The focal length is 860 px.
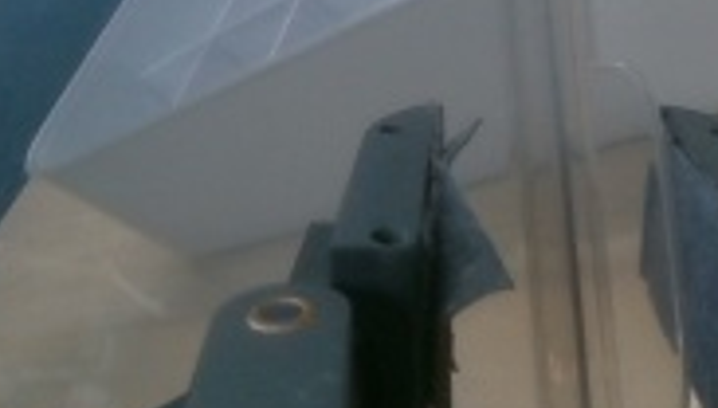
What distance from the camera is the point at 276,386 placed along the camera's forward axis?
6.3 cm

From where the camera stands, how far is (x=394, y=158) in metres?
0.091

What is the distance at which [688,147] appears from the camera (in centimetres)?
8.5

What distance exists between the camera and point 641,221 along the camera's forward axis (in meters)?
0.090

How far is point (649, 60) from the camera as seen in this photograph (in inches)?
8.42

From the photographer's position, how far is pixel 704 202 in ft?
0.261

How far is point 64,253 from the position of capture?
27.1 cm

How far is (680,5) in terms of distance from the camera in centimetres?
20.0
